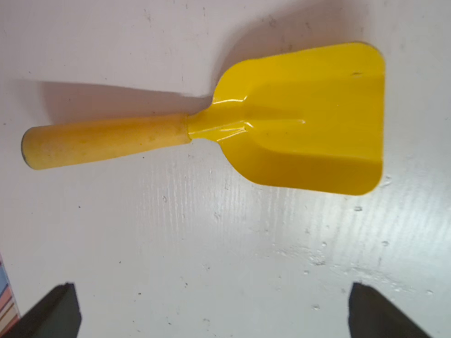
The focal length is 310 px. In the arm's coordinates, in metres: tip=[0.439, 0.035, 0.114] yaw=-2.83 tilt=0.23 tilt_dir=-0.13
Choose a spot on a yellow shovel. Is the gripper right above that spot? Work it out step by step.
Yellow shovel: pixel (293, 122)
Going straight down, the gripper lands at: (243, 162)
Offset right in the image ≈ 0.026 m
Offset up in the image ≈ 0.027 m
Image right, in the arm's axes = (cos(yaw), sin(yaw)) = (cos(-2.83), sin(-2.83)) = (-0.952, -0.307)
Image up, in the arm's axes = (-sin(yaw), cos(yaw)) = (0.307, -0.952)
Move = offset right × image right + offset up × image up = 0.026 × (-0.952, -0.307) + 0.027 × (0.307, -0.952) = (-0.016, -0.034) m
Target = tip + move = (0.439, 0.035) + (-0.016, -0.034) = (0.423, 0.001) m
Distance to move = √((-0.016)² + (-0.034)²) = 0.038 m
Lined up (within 0.02 m)? 0.038 ≥ 0.02, so no
